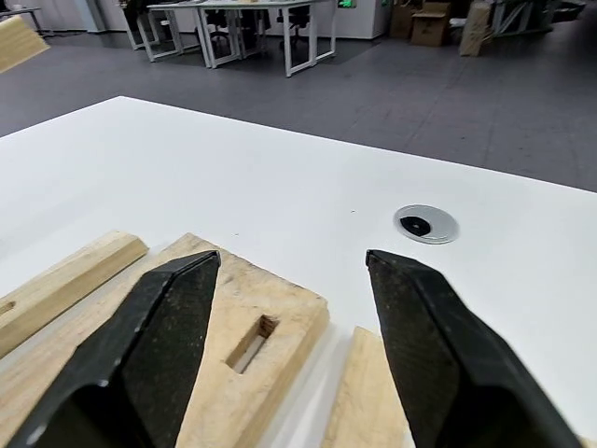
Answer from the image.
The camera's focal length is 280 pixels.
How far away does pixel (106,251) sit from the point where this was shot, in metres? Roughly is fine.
It's roughly 0.24 metres from the lens.
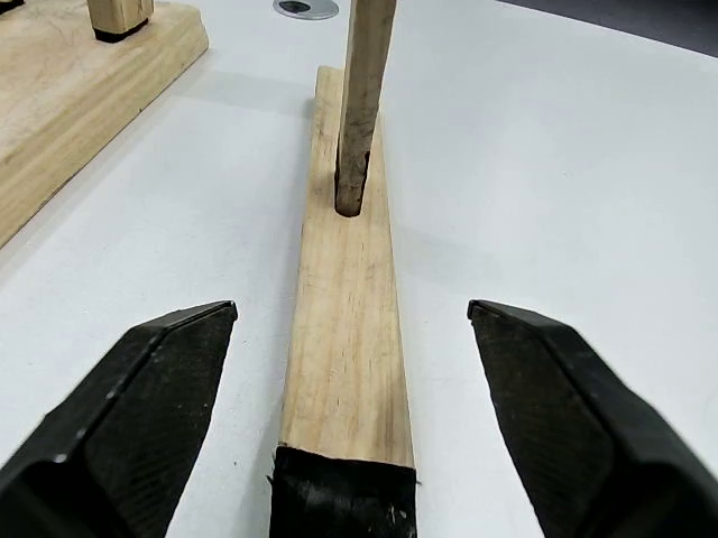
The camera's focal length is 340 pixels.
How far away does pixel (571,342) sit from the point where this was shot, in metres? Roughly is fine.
It's roughly 0.07 metres from the lens.
